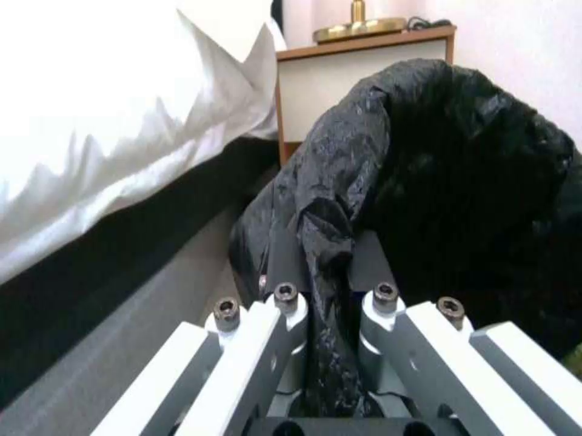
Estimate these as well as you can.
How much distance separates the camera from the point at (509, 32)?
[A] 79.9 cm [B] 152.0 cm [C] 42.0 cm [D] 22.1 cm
[A]
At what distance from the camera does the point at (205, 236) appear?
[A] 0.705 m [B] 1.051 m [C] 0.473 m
[A]
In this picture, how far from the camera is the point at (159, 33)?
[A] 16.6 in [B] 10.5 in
[A]
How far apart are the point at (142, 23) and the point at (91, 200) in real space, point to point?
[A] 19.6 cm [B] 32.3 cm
[A]
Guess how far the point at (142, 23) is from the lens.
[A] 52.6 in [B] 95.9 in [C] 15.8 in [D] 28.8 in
[C]
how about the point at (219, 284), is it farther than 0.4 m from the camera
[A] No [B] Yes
[B]
